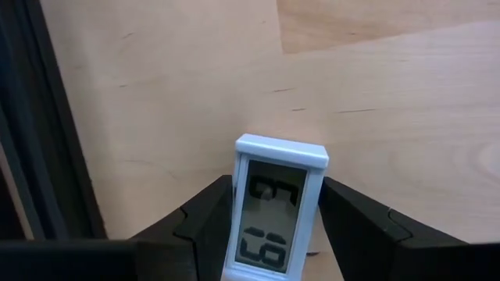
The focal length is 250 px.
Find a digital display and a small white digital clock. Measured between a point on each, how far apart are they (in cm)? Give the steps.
Digital display: at (275, 180), depth ≈ 9.4 cm
Small white digital clock: at (280, 165), depth ≈ 9.1 cm
Difference across the image ≈ 0.6 cm
Depth difference = 9.4 - 9.1 = 0.3 cm
Distance = sqrt(difference across the image^2 + depth difference^2) = sqrt(0.6^2 + 0.3^2) = 0.7 cm
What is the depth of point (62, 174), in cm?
11.7
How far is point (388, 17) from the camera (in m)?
0.090
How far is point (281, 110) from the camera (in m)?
0.104
